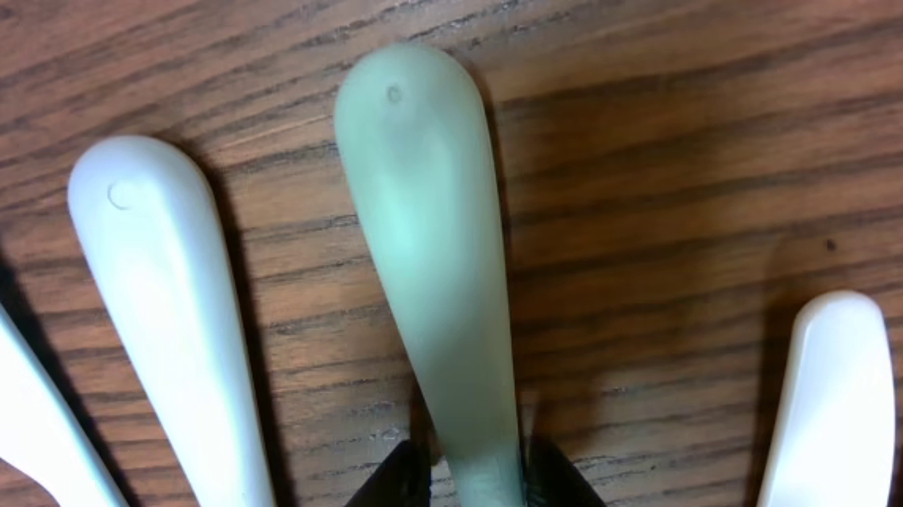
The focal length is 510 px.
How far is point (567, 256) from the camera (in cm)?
8.4
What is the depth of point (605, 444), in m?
0.095
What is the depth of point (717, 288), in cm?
8.4
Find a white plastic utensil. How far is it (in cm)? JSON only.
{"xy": [138, 195], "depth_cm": 7.5}
